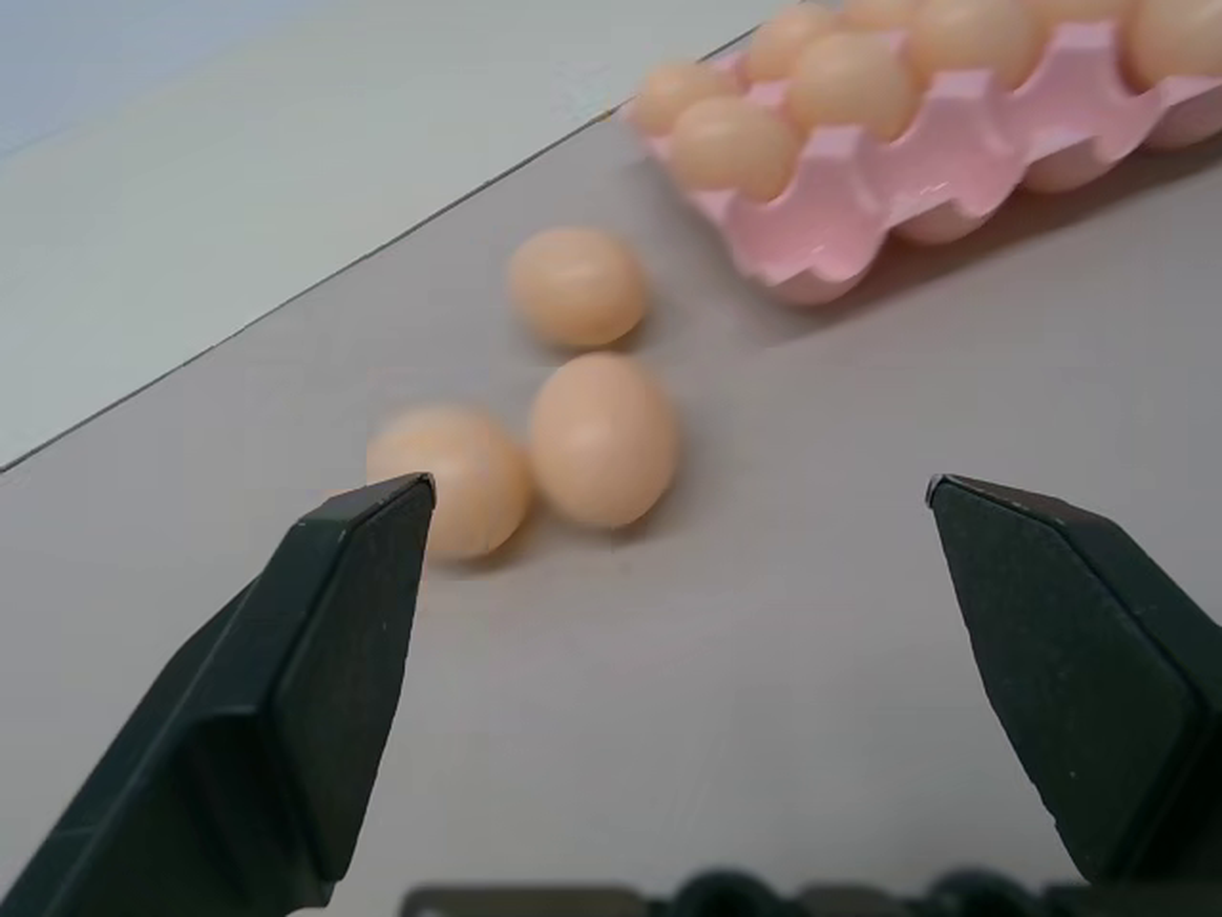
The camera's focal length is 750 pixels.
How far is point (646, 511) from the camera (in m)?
0.20
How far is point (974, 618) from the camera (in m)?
0.09
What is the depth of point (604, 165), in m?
0.32
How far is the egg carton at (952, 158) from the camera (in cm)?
23.7
